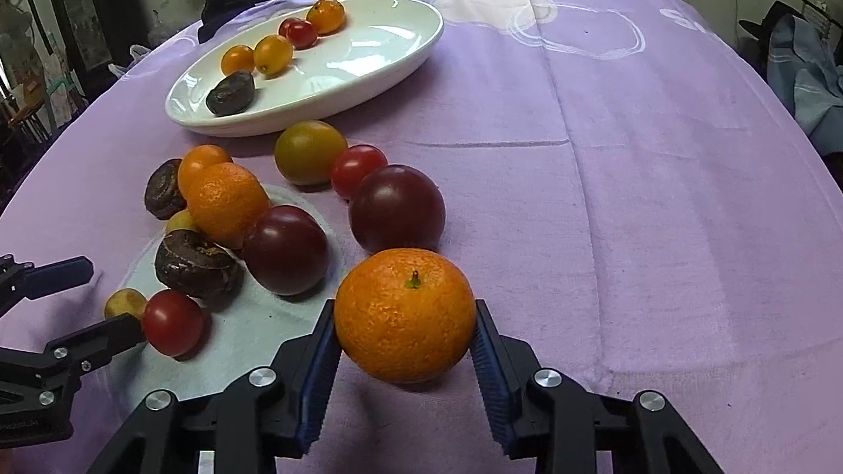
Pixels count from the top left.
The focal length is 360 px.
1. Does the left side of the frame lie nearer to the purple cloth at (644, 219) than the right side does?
No.
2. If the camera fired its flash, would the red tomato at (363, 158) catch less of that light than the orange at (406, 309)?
Yes.
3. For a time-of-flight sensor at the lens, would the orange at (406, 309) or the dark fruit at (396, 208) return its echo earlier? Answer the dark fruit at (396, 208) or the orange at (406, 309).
The orange.
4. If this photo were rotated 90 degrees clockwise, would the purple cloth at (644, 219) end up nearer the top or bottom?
Bottom.
